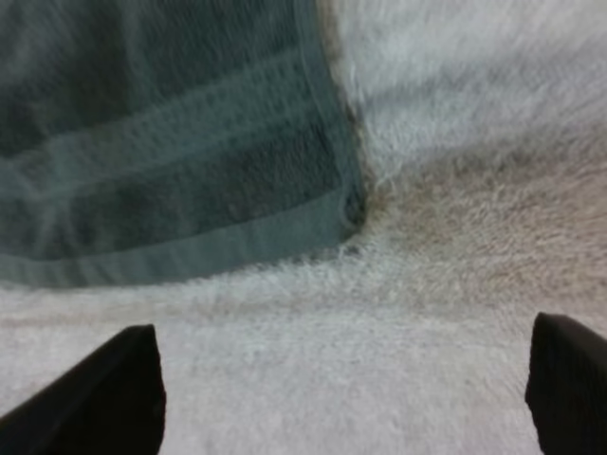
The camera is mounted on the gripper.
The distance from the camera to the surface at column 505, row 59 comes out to 7 inches.
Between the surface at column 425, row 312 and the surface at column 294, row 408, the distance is 3 inches.
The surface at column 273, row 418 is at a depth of 9 inches.
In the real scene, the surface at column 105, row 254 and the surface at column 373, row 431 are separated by 6 inches, point to point.
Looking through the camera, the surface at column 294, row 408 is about 9 inches away.
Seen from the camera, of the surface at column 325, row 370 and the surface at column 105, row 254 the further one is the surface at column 105, row 254.
